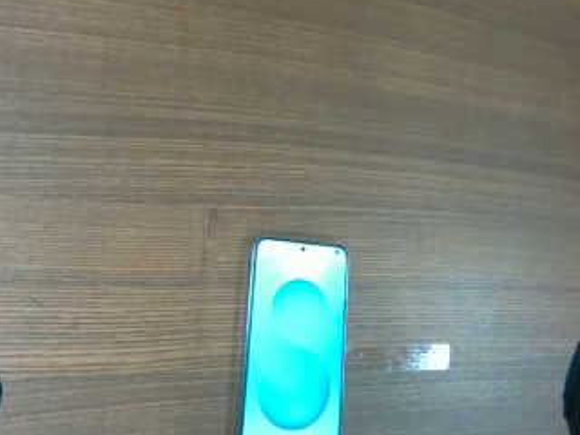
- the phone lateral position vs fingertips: right: 0.004 meters
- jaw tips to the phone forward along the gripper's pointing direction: 0.225 meters
